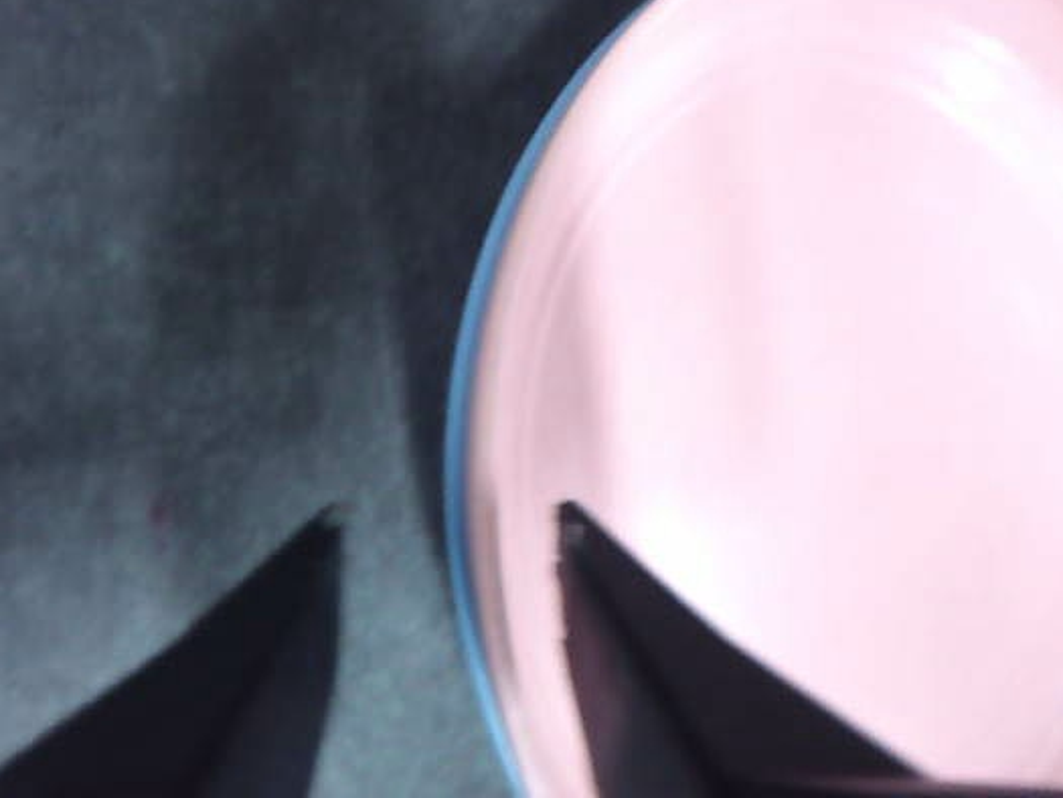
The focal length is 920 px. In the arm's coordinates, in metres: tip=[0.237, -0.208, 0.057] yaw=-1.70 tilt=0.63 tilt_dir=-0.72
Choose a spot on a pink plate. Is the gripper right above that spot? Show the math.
Pink plate: pixel (786, 316)
Where the gripper would land: (382, 517)
Offset right in the picture ≈ 0.082 m
Offset up in the picture ≈ 0.037 m
Picture right, in the arm's axes = (cos(yaw), sin(yaw)) = (cos(-1.70), sin(-1.70)) = (-0.129, -0.992)
Picture up, in the arm's axes = (-sin(yaw), cos(yaw)) = (0.992, -0.129)
Move = offset right × picture right + offset up × picture up = 0.082 × (-0.129, -0.992) + 0.037 × (0.992, -0.129) = (0.026, -0.086) m
Target = tip + move = (0.237, -0.208) + (0.026, -0.086) = (0.263, -0.294) m
Distance to move = √(0.026² + (-0.086)²) = 0.090 m
Lined up (within 0.02 m)? 0.090 ≥ 0.02, so no
